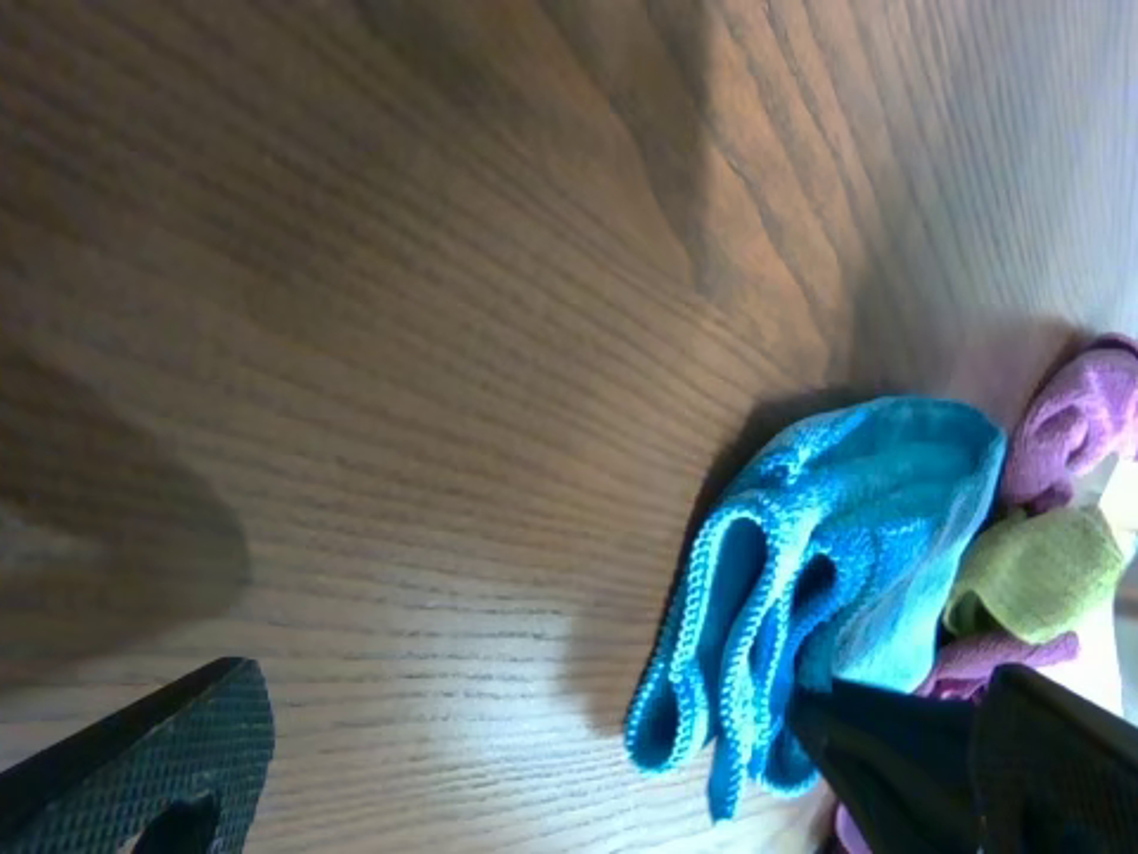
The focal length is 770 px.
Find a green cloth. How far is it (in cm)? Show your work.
Location: (1044, 565)
Opposite edges: (1034, 518), (1034, 644)
Apparent size = 644 - 518 = 126 px
True size ≈ 7.5 cm
Distance = focal length · true size / apparent size = 770 · 7.5 / 126 = 45.8 cm
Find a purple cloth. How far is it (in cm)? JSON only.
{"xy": [1101, 413], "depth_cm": 45.6}
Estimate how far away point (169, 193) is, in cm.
8.1
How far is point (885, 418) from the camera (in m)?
0.231
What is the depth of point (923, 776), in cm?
19.7
